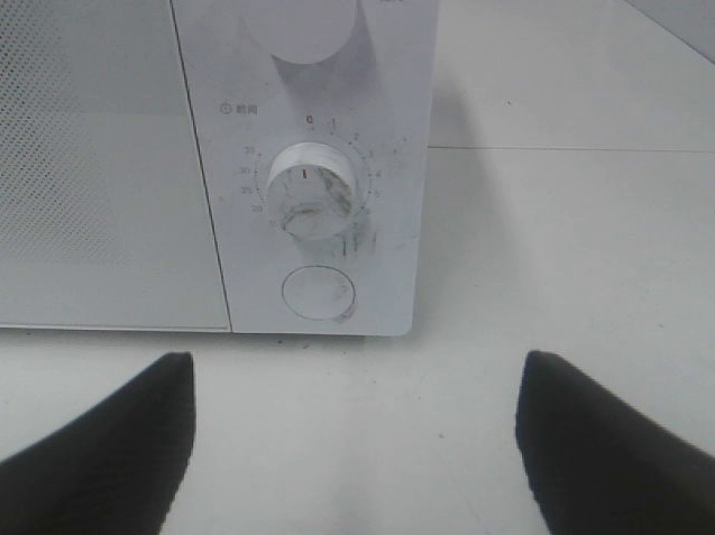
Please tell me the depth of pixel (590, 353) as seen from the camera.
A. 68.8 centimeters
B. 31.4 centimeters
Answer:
B
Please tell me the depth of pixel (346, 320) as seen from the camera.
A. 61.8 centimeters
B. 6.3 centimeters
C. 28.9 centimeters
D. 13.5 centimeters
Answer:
C
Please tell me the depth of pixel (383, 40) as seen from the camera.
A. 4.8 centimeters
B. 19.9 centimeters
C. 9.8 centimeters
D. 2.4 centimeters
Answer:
B
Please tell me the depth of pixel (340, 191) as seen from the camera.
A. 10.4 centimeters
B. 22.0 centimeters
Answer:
B
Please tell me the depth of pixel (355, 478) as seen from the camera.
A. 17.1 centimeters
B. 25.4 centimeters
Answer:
B
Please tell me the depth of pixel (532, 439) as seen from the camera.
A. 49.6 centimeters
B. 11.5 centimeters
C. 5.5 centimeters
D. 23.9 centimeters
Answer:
B
